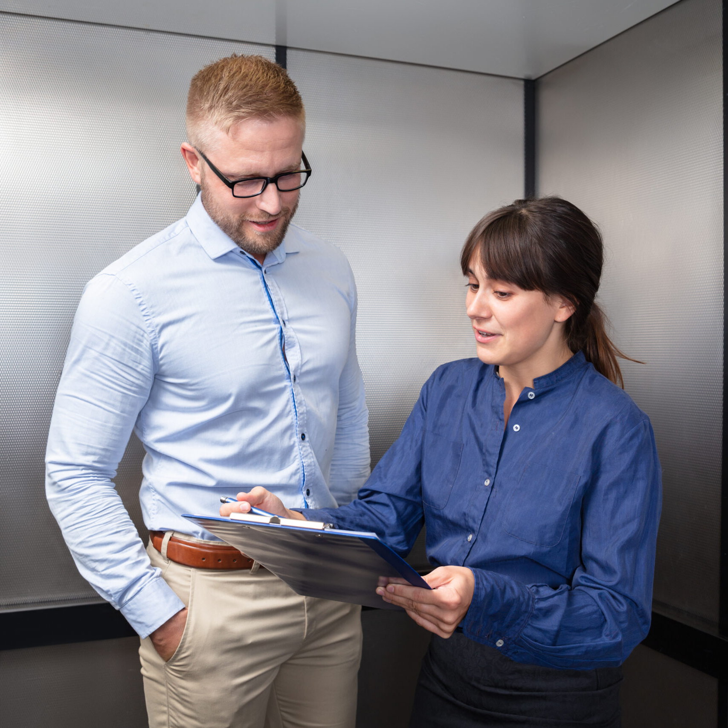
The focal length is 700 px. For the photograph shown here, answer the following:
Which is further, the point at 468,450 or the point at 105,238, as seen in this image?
the point at 105,238

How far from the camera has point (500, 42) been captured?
2.10 metres

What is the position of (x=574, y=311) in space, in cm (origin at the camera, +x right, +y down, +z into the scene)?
(40, -10, 135)

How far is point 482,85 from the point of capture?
2398mm

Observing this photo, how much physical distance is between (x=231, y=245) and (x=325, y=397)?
15.8 inches

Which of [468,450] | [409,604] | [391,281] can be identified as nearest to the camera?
[409,604]

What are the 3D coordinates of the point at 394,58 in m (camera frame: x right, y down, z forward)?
(0.10, -0.98, 2.25)

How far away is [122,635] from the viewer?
80.9 inches

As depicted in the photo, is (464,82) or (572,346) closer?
(572,346)

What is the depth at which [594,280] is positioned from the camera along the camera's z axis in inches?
53.0

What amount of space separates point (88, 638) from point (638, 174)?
2086 mm

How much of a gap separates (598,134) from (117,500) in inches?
69.7

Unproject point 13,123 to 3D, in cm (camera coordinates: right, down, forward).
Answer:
(-96, -66, 192)

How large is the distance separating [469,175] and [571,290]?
1213mm

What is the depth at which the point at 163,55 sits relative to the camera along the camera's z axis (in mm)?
2037

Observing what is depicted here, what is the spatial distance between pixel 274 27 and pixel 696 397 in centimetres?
156

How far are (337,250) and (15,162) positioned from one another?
935 millimetres

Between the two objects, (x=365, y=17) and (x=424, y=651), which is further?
(x=424, y=651)

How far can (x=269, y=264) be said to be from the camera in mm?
1596

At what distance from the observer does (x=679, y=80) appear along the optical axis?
6.17ft

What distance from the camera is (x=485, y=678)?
1.27 meters

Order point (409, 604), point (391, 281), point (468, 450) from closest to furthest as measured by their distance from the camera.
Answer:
point (409, 604) < point (468, 450) < point (391, 281)

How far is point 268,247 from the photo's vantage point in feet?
4.87
